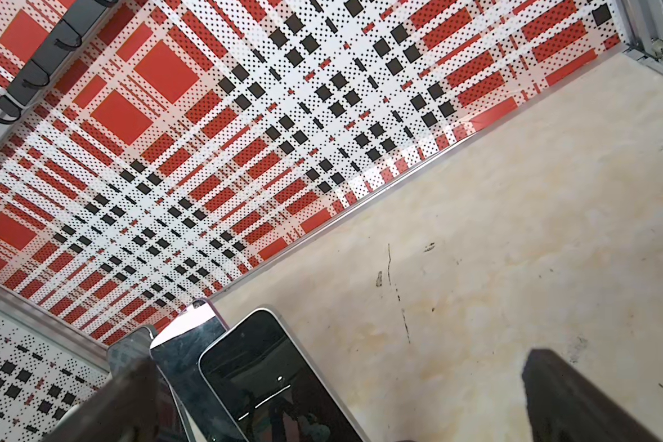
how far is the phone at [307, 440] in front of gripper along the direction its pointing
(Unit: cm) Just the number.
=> 9.5
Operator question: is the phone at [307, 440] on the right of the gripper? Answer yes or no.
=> No
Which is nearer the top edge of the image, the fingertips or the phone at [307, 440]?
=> The fingertips
